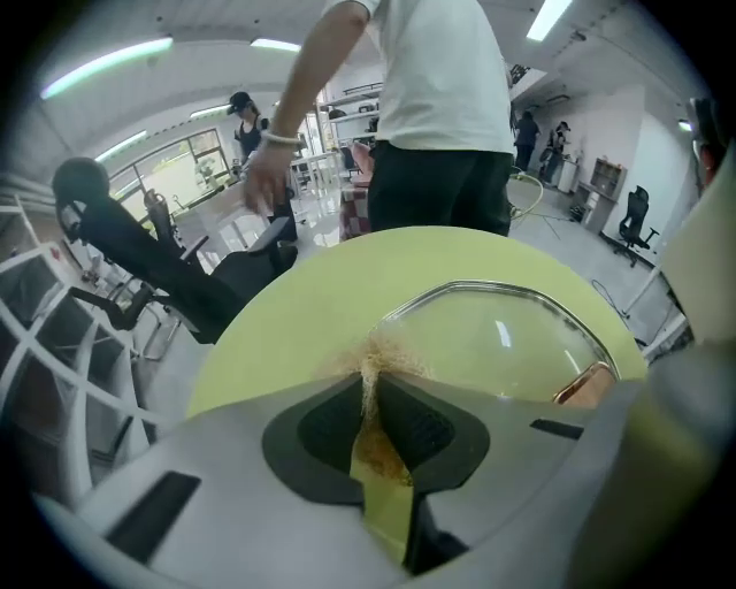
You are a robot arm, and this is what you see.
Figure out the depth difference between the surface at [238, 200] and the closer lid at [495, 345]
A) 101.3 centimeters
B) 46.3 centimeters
A
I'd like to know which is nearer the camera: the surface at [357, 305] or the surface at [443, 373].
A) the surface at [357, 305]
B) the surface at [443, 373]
B
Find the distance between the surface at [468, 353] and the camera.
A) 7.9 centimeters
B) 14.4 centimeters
B
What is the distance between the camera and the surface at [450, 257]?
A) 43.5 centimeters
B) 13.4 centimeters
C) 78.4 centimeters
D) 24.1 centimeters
D
